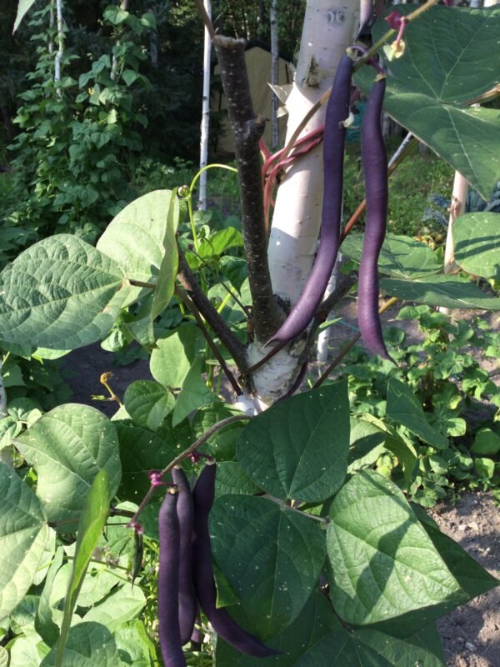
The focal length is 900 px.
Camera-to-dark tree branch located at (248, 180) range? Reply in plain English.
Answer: Looks like 50.9 cm.
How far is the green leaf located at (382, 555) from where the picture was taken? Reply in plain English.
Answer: That's 58.1 cm.
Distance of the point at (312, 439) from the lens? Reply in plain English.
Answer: Somewhere near 62.6 cm.
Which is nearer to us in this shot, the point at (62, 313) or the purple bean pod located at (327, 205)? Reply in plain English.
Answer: The purple bean pod located at (327, 205) is nearer.
